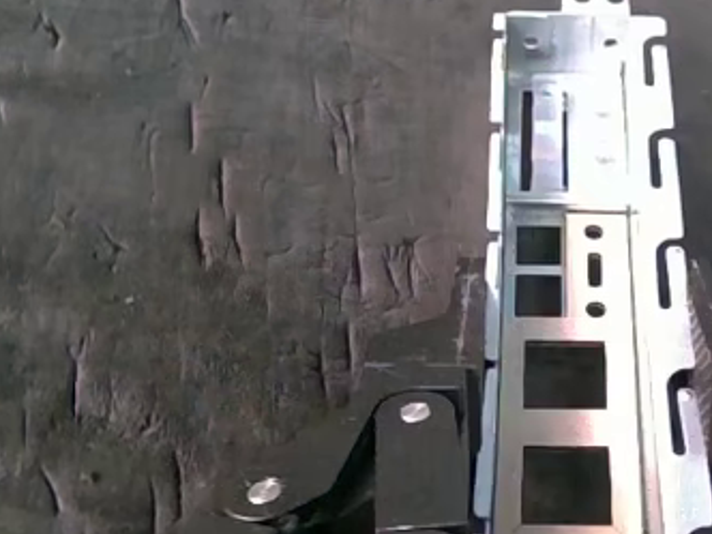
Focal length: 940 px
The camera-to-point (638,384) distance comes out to 15 centimeters.
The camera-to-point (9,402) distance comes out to 14 centimeters.
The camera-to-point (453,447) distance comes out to 11 centimeters.
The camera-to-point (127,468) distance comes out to 14 centimeters.
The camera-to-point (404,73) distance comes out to 19 centimeters.
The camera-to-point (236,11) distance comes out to 18 centimeters.
